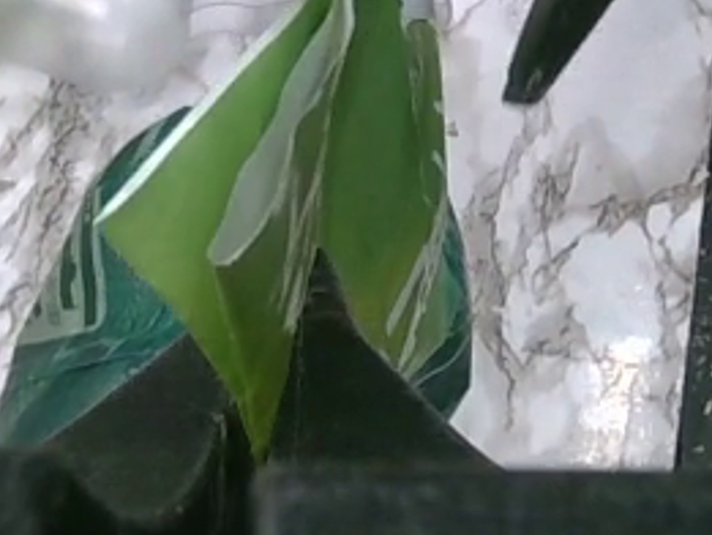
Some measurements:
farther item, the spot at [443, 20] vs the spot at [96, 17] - The spot at [443, 20].
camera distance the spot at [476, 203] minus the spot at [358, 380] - 0.337m.
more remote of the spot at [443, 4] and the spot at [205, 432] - The spot at [443, 4].
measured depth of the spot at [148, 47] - 0.422m.
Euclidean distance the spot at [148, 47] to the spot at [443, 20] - 0.134m.
